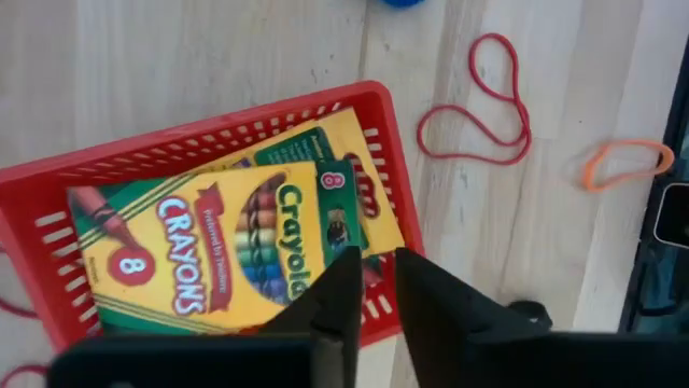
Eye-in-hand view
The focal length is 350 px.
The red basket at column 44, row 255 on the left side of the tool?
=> Yes.
